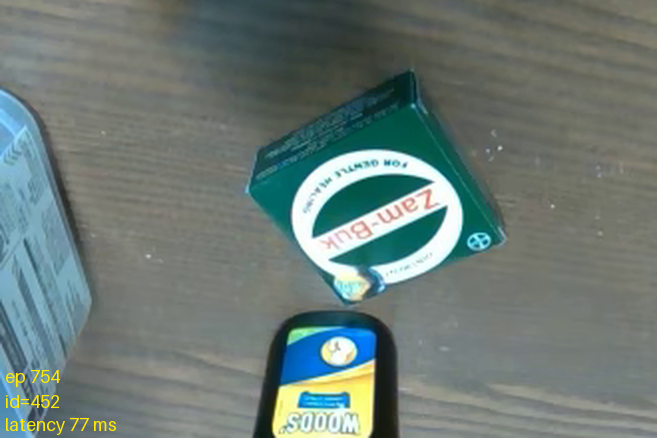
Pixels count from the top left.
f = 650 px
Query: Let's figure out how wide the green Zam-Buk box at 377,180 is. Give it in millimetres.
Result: 63
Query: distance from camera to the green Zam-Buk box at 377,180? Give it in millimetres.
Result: 207
